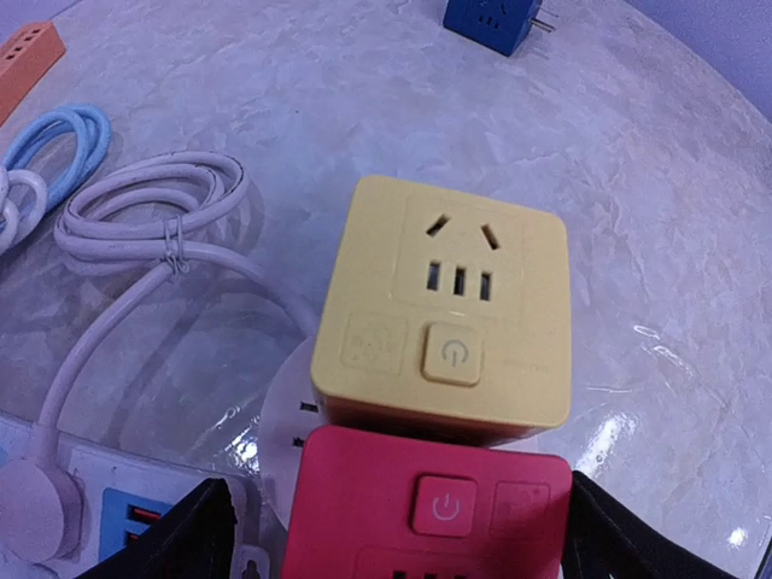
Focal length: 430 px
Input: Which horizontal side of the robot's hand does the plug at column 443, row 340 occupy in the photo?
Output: right
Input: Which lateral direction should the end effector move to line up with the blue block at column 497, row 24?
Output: right
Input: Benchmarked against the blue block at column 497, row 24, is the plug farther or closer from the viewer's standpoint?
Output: closer
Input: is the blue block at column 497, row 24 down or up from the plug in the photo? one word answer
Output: up
